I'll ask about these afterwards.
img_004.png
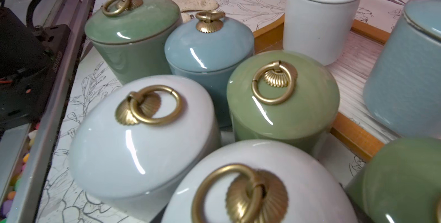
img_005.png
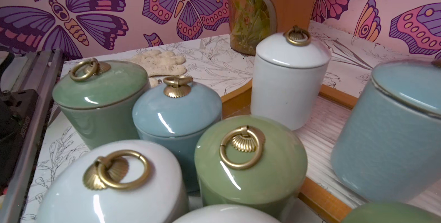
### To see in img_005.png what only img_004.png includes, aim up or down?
down

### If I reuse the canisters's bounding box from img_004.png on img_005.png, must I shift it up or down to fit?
down

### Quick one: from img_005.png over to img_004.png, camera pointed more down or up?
down

